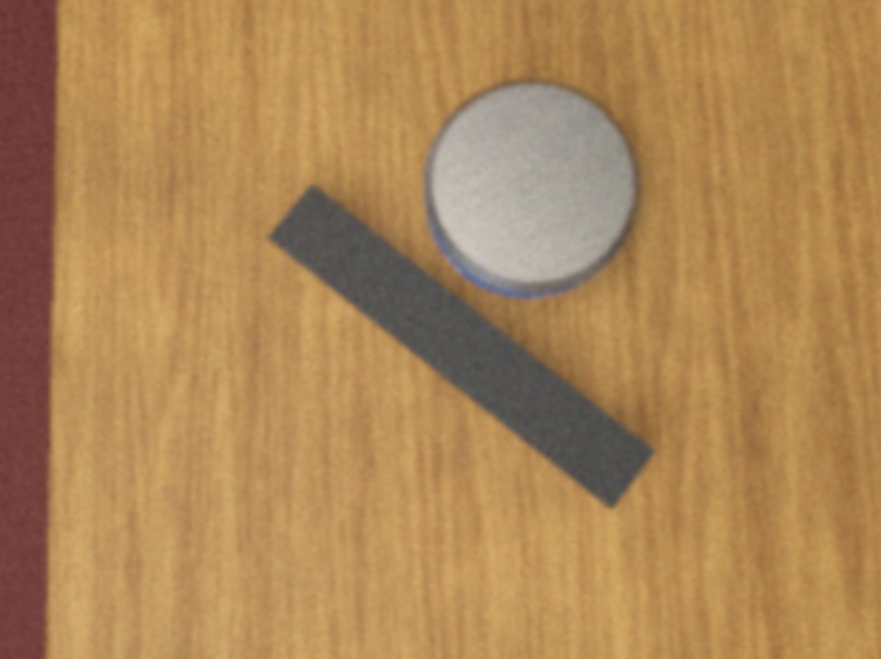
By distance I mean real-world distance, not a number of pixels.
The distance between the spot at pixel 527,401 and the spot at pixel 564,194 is 8.3 centimetres.
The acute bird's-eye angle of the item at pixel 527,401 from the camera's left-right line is 38°.
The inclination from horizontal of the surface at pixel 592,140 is 0°.
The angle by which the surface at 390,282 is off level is 0°.
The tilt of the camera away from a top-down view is 3°.
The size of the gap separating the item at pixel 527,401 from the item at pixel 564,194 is 0.9 centimetres.
